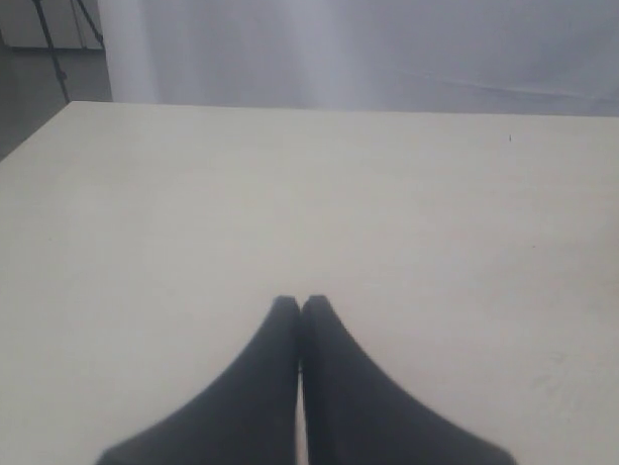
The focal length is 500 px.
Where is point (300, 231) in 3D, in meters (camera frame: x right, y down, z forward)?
(-0.008, -0.001, 0.440)

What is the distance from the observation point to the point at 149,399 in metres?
0.308

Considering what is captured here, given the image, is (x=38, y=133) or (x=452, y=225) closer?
(x=452, y=225)

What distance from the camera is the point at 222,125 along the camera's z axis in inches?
24.61

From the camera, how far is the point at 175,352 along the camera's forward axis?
1.097 feet

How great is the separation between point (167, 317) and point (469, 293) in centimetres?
22.3

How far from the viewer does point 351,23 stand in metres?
0.911

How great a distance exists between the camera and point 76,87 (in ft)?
8.944

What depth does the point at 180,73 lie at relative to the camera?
95.6 centimetres

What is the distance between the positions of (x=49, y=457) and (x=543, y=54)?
0.975 metres

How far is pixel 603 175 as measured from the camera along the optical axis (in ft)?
1.709

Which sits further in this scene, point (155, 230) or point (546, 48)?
point (546, 48)

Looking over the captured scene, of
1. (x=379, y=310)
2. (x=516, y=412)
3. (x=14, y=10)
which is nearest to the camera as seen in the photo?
(x=516, y=412)

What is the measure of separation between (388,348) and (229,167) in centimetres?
28.5

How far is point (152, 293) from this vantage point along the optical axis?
14.93 inches

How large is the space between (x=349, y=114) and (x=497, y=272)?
1.093 feet

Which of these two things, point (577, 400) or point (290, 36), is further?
point (290, 36)

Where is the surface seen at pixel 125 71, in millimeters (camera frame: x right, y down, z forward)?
(-346, -303, 925)

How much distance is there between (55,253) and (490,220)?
1.244 feet

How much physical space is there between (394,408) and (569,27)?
1.015 meters

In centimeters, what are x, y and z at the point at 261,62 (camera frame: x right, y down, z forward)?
(-9.3, -32.7, 94.3)

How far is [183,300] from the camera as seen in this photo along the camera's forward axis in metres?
0.373

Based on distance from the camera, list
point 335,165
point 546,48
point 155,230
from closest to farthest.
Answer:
point 155,230 → point 335,165 → point 546,48
